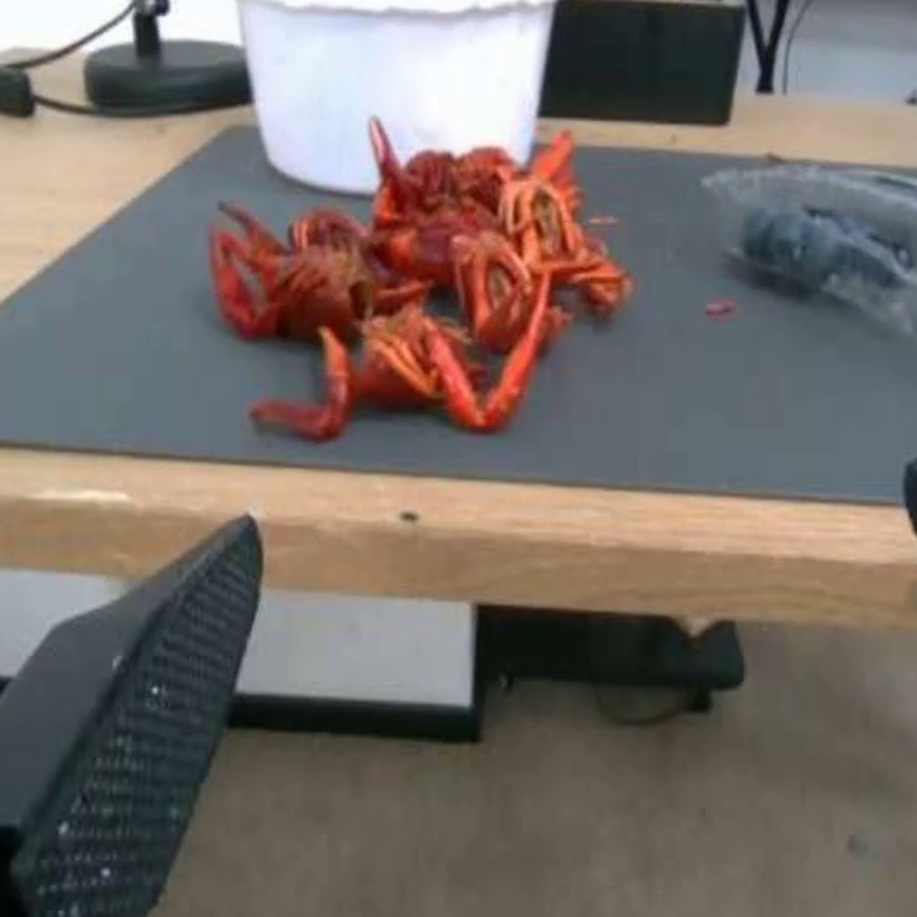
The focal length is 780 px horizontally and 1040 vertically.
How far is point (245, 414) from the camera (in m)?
0.292
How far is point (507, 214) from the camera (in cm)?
41.4
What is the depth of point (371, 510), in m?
0.253
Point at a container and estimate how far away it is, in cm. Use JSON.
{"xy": [432, 51], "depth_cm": 44.9}
